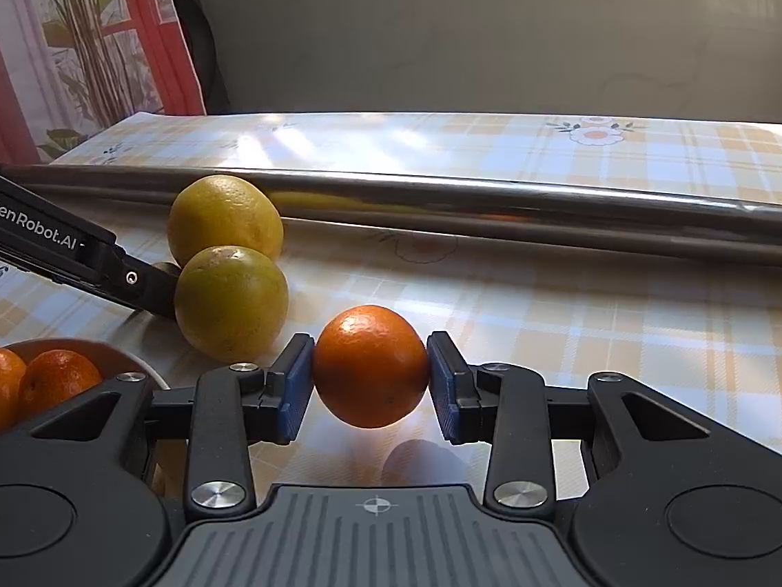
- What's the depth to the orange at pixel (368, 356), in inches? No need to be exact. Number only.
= 5
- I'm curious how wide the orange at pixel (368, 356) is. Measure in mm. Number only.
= 30
